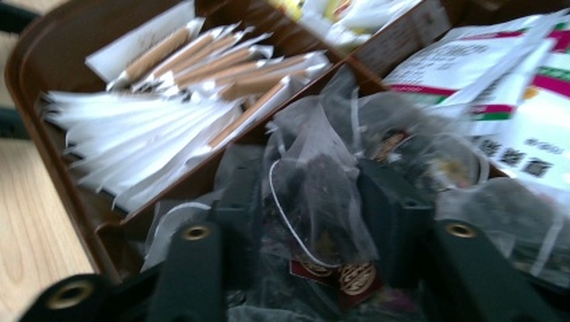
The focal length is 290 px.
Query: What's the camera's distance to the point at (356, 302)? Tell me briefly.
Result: The point at (356, 302) appears at a camera distance of 3.5 inches.
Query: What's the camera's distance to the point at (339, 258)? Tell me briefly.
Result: The point at (339, 258) appears at a camera distance of 3.4 inches.
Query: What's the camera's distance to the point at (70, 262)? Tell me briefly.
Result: The point at (70, 262) appears at a camera distance of 6.2 inches.
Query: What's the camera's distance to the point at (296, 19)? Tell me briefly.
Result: The point at (296, 19) appears at a camera distance of 5.9 inches.
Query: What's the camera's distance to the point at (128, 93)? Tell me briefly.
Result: The point at (128, 93) appears at a camera distance of 6.3 inches.
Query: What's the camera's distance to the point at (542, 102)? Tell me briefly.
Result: The point at (542, 102) appears at a camera distance of 4.9 inches.
